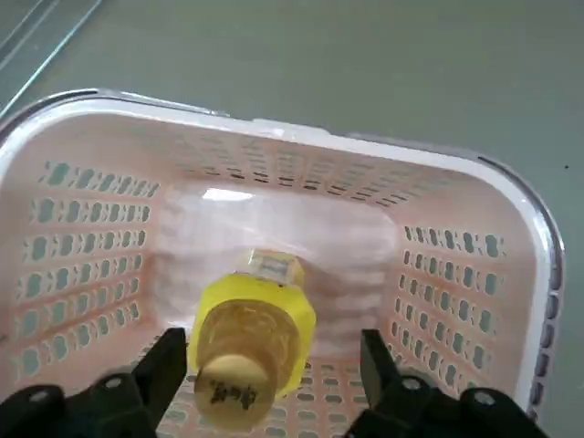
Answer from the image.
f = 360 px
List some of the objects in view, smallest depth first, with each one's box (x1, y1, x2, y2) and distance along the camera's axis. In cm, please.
- yellow bottle: [188, 250, 316, 431]; 13.4 cm
- pink plastic basket: [0, 91, 563, 438]; 27.4 cm

